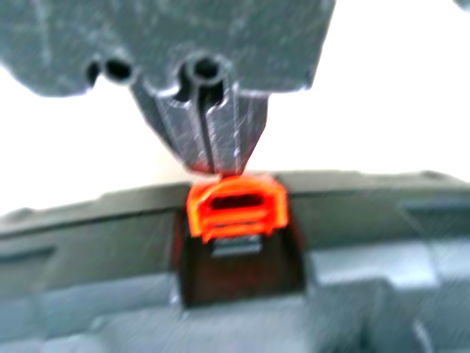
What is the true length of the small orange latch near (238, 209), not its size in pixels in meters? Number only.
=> 0.026
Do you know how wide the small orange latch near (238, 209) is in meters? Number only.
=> 0.016
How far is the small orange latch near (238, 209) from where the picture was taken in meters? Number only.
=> 0.082
